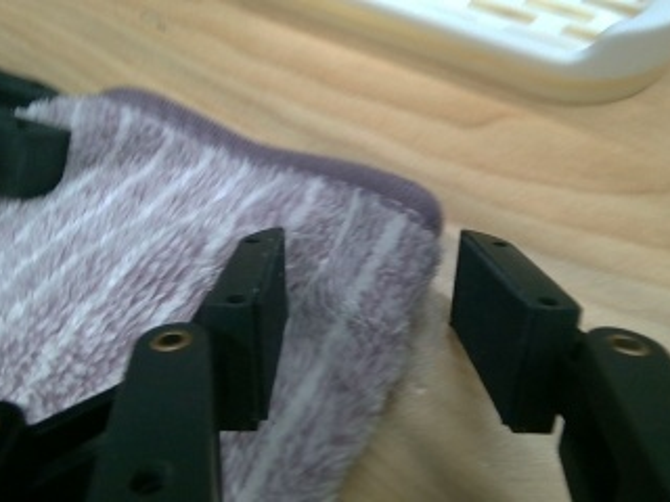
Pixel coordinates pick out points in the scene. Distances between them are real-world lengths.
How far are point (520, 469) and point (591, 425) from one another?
0.136 feet

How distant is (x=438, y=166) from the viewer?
137 millimetres

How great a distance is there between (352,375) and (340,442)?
0.01 m

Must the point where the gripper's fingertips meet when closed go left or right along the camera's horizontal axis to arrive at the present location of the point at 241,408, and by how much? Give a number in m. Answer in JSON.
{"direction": "left", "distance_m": 0.023}

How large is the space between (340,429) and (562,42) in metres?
0.13

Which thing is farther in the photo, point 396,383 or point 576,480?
point 396,383

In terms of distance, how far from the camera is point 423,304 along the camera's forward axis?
0.11 metres

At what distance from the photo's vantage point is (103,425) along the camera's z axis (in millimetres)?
64

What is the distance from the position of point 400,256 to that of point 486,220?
4.0 centimetres

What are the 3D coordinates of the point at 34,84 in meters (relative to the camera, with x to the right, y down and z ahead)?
(-0.093, -0.052, 0.140)

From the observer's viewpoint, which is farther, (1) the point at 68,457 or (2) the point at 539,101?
(2) the point at 539,101

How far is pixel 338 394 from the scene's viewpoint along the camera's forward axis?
10.0 cm

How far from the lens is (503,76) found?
5.77 inches

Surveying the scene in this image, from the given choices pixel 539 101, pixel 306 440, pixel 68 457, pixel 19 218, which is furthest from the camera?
pixel 539 101

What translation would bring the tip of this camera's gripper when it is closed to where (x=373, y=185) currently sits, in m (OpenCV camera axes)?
(0.001, -0.025, 0.000)

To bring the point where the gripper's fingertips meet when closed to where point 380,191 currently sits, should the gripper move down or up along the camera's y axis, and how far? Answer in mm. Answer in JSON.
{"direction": "up", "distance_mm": 23}

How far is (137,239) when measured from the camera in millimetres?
123

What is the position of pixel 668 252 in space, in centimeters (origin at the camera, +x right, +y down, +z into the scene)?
(8.7, 0.0, 11.7)

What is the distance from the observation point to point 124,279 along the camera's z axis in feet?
0.34

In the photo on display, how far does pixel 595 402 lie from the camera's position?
0.199ft

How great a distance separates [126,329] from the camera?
0.10 m

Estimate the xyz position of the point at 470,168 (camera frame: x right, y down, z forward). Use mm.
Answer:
(40, -25, 136)

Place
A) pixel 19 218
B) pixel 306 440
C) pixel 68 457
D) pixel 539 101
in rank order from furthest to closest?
pixel 539 101
pixel 19 218
pixel 306 440
pixel 68 457

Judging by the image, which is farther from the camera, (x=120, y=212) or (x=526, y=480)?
(x=120, y=212)

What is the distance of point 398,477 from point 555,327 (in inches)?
1.99

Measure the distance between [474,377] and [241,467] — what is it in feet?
0.18

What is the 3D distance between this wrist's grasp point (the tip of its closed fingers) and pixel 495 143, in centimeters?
6.4
